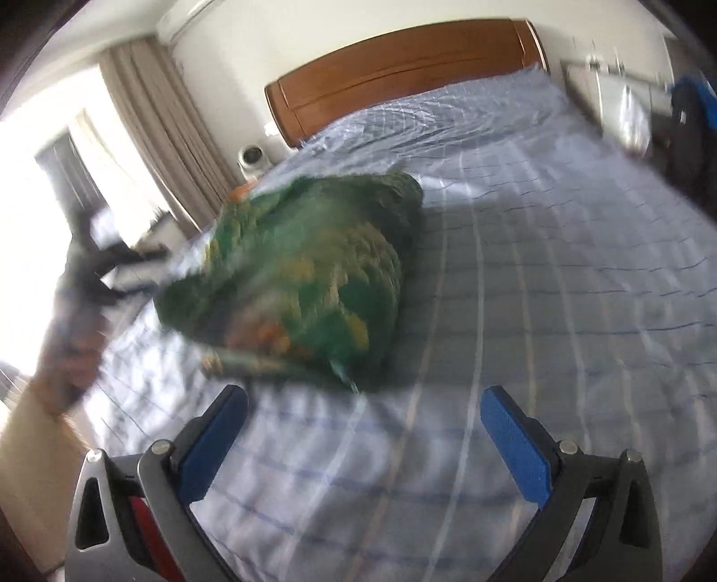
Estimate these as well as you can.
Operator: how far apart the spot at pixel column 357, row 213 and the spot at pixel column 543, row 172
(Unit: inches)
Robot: About 17.4 inches.
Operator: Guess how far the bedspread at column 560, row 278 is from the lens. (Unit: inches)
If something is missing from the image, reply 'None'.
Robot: 9.4 inches.
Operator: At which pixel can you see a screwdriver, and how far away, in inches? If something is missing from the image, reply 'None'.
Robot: None
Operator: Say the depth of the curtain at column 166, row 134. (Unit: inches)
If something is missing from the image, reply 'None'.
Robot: About 61.9 inches from the camera.
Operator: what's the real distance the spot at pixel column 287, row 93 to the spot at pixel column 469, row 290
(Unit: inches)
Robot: They're about 82.0 inches apart.
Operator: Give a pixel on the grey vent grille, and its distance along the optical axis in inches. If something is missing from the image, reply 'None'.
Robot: None
